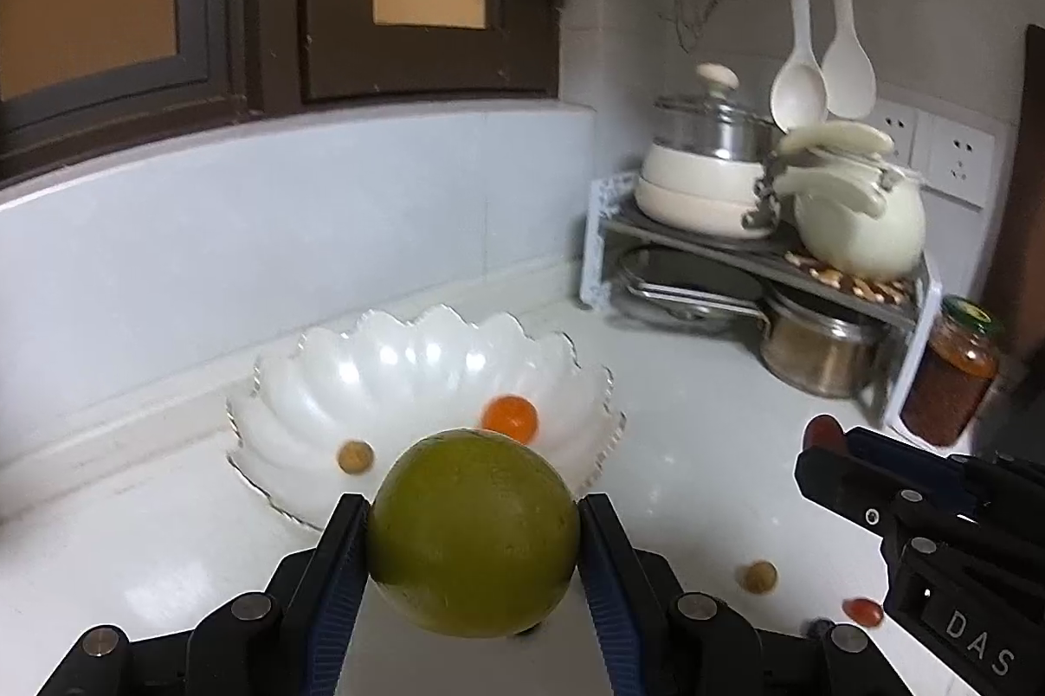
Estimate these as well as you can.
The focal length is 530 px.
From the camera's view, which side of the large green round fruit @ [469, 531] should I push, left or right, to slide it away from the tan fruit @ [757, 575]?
Right
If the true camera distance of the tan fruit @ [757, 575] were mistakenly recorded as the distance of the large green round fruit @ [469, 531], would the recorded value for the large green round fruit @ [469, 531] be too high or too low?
Too high
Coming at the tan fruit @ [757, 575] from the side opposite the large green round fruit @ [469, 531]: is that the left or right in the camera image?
Right
